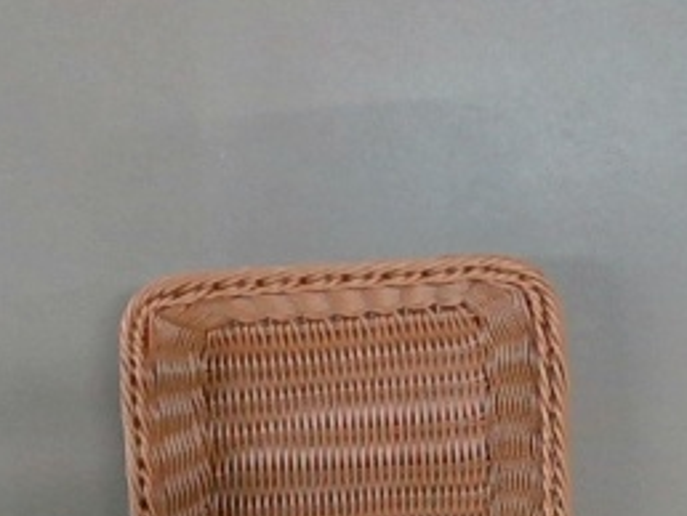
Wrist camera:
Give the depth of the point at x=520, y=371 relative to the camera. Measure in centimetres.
Somewhere near 59.3cm.
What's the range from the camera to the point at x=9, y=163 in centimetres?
It's about 63.6cm away.
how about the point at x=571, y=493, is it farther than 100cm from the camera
Nope.
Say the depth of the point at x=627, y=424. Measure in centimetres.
Around 62.3cm.
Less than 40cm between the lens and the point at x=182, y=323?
Nope.
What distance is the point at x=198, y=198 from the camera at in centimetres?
Estimated at 63.1cm.
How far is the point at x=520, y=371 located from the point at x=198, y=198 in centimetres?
Somewhere around 21.9cm.
